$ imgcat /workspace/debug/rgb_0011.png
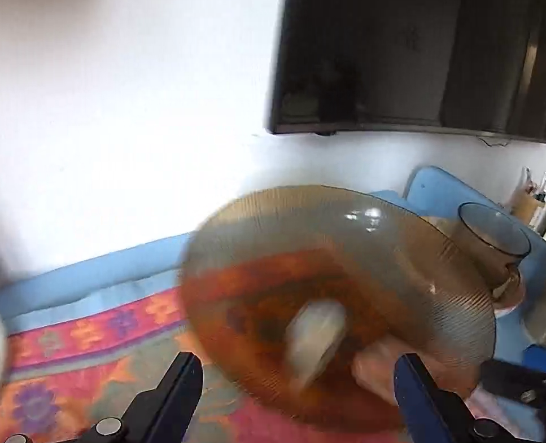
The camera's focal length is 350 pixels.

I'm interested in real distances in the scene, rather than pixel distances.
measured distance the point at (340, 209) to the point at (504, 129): 37.4 cm
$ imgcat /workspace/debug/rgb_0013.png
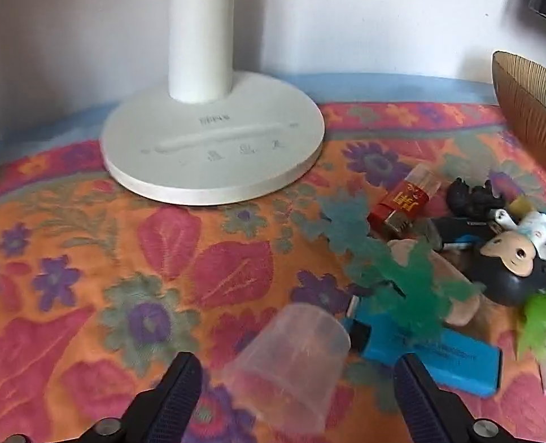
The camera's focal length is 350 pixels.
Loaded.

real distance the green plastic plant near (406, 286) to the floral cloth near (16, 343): 18.3 cm
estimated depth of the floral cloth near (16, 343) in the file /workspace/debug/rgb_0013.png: 12.5 cm
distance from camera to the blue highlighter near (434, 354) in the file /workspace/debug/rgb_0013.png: 12.9 cm
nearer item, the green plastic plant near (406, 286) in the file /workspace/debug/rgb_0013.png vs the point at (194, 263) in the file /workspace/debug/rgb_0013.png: The green plastic plant near (406, 286) in the file /workspace/debug/rgb_0013.png
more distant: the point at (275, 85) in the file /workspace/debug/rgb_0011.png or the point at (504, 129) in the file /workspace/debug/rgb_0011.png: The point at (504, 129) in the file /workspace/debug/rgb_0011.png
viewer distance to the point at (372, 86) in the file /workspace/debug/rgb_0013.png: 32.6 cm
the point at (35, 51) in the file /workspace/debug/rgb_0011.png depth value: 22.6 cm
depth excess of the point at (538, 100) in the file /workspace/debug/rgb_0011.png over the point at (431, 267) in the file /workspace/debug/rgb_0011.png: 17.1 cm
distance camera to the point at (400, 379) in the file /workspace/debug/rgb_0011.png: 10.0 cm
